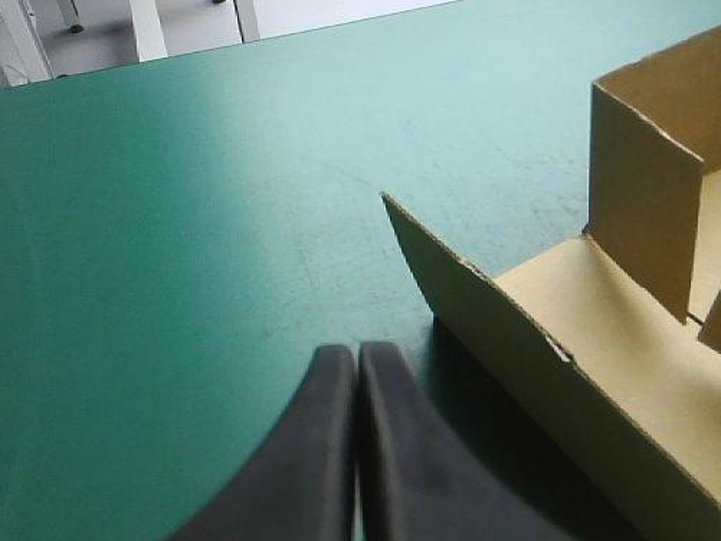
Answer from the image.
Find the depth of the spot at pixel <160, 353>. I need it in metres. 0.368 m
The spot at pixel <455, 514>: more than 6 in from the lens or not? No
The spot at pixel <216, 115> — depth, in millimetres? 544 mm
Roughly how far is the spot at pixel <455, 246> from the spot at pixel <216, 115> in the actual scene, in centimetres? 23.9 cm
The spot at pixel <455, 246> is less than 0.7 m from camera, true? Yes
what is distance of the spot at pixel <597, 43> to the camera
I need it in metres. 0.580 m
